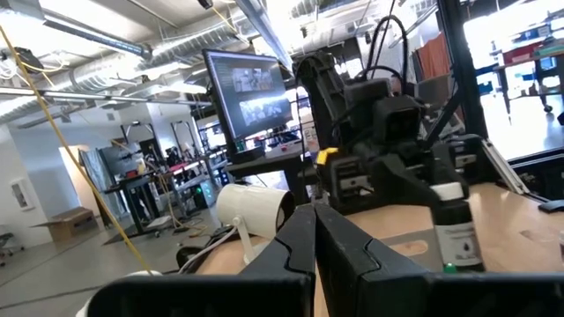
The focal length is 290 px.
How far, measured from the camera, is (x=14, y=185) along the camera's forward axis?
199.57 inches

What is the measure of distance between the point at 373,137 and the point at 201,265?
1.799 feet

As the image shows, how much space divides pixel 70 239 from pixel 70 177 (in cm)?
121.9

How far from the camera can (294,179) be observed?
4.117 ft

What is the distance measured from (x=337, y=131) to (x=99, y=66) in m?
4.993

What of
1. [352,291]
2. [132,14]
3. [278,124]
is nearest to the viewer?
[352,291]

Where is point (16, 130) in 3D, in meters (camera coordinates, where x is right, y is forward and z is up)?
(-4.679, 4.938, 0.541)

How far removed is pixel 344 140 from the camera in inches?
17.38

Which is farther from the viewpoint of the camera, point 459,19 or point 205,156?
point 205,156

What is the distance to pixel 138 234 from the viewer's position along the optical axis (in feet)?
13.927

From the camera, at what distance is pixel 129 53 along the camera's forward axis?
3917mm

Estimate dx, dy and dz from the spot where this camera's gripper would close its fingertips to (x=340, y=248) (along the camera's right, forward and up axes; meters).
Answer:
(0.004, -0.038, -0.003)

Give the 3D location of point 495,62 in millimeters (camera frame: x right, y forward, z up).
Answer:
(2931, 3917, 1370)

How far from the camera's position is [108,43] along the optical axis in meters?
3.435

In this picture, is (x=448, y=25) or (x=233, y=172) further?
(x=233, y=172)

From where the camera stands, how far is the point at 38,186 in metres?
5.122

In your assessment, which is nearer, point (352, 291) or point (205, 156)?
point (352, 291)

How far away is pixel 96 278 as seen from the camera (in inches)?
123.69

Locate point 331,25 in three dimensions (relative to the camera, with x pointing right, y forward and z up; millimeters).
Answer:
(812, 4856, 2320)

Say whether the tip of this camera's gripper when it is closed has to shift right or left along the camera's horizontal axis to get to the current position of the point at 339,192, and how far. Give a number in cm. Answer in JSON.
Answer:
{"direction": "right", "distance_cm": 5.5}

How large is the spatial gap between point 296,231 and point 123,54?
16.495ft

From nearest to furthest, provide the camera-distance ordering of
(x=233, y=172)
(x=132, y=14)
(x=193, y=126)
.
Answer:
(x=233, y=172) < (x=132, y=14) < (x=193, y=126)

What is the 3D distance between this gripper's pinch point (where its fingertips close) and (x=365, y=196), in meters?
0.256

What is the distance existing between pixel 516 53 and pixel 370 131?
15.380ft

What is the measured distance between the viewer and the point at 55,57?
4.000 m

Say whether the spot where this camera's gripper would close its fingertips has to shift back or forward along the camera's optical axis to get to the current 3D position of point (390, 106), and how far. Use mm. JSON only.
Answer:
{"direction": "forward", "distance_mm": 227}

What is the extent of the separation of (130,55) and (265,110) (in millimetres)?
3601
